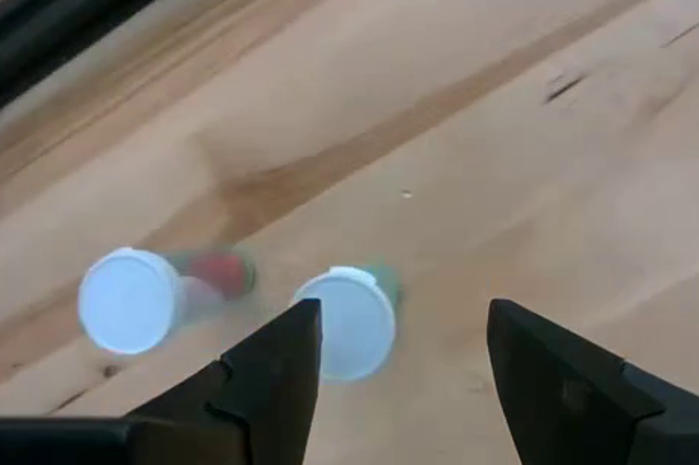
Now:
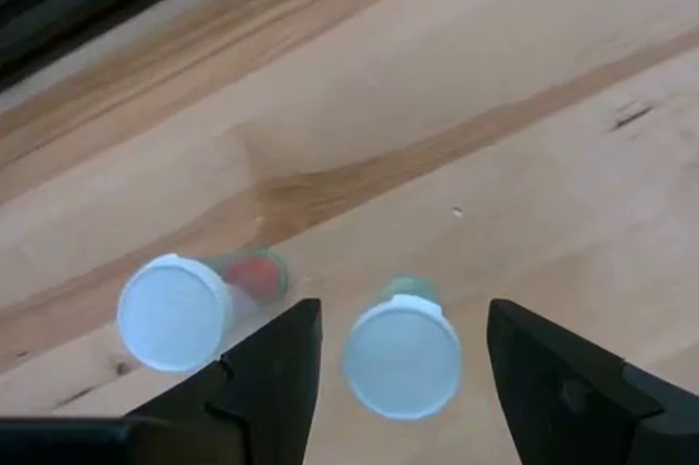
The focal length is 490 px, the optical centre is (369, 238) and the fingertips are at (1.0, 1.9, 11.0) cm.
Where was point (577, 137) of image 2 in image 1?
[515, 112]
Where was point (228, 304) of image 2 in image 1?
[180, 290]
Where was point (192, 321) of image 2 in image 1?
[145, 307]
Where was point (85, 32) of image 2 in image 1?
[56, 56]
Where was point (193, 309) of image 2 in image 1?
[147, 296]
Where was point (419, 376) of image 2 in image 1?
[351, 338]
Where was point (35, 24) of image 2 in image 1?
[6, 55]
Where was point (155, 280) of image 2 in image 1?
[111, 271]
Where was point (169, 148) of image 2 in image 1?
[138, 158]
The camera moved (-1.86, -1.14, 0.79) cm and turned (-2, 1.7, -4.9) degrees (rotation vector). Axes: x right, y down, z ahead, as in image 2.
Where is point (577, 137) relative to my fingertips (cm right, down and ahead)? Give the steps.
Same point in image 1: (515, 112)
Lens distortion: small
With the camera's turn undone = (515, 112) rotated by (2, -1.7, 4.9) degrees = (512, 107)
Shift in x = 512 - 577 = -65 px
Pixels from centre = 512 - 369 = 143 px
Depth = (focal length × move right - pixels from centre × move ahead) / shift = (490 × (-1.86) - 143 × 0.79) / (-65) = (-911.4 - 112.97) / (-65) = -1024.37 / (-65) = 15.8 cm
Right of the camera = (x - centre x) × depth / focal length = (577 - 369) × 15.8 / 490 = 6.7 cm
Down from the camera = (y - centre y) × depth / focal length = (137 - 238) × 15.8 / 490 = -3.3 cm
Offset = (right, down, depth) - fingertips = (6.7, -3.3, 15.8) - (1.0, 1.9, 11.0) = (5.7, -5.2, 4.8) cm
Would the fingertips close on that exact spot? no
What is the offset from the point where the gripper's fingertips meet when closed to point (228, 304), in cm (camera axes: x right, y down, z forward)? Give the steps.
Same point in image 1: (180, 290)
Lens distortion: small
With the camera's turn undone = (180, 290) rotated by (2, -1.7, 4.9) degrees = (161, 256)
Shift in x = 161 - 228 = -67 px
Pixels from centre = 161 - 369 = -208 px
Depth = (focal length × move right - pixels from centre × move ahead) / shift = (490 × (-1.86) - (-208) × 0.79) / (-67) = (-911.4 - (-164.32)) / (-67) = -747.08 / (-67) = 11.2 cm
Right of the camera = (x - centre x) × depth / focal length = (228 - 369) × 11.2 / 490 = -3.2 cm
Down from the camera = (y - centre y) × depth / focal length = (304 - 238) × 11.2 / 490 = 1.5 cm
Offset = (right, down, depth) - fingertips = (-3.2, 1.5, 11.2) - (1.0, 1.9, 11.0) = (-4.2, -0.4, 0.2) cm
Would the fingertips close on that exact spot? maybe
